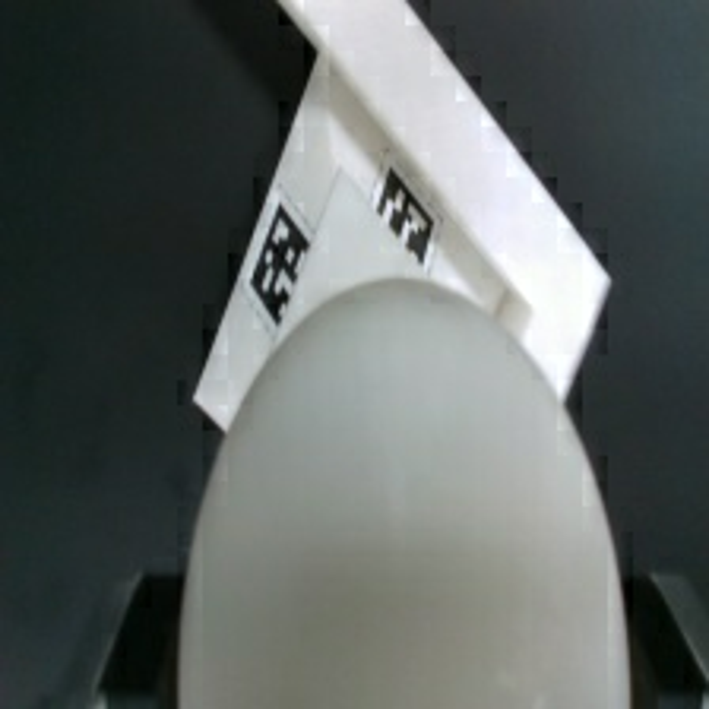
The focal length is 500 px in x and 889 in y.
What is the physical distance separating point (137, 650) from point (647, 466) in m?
0.21

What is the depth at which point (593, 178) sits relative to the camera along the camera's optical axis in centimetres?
19.9

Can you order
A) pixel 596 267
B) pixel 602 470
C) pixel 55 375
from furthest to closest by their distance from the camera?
pixel 602 470 → pixel 55 375 → pixel 596 267

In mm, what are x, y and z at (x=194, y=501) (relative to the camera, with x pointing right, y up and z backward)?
(-67, -35, -203)

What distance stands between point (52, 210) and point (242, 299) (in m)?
0.07

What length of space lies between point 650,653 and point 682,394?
0.546 ft

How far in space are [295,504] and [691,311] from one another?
0.670 ft

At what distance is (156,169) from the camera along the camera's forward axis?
0.19m

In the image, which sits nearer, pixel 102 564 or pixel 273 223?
pixel 273 223

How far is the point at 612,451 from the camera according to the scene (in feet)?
0.70

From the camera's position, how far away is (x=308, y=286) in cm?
13.1

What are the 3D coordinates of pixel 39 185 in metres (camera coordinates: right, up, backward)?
(-0.117, 0.034, -0.184)

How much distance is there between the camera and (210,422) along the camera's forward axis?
0.20 m

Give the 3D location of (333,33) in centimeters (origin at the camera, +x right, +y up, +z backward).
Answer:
(-0.8, 5.6, -15.6)

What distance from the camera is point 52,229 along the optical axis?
0.19m

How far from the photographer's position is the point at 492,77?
192 mm

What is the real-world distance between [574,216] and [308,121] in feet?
0.35

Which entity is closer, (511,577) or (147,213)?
(511,577)

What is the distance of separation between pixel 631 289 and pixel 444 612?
6.87 inches

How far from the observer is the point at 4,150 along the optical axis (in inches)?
7.13

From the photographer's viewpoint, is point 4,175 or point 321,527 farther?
point 4,175

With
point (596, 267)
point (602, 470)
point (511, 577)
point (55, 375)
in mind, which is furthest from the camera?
point (602, 470)

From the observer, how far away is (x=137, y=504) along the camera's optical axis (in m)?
0.20
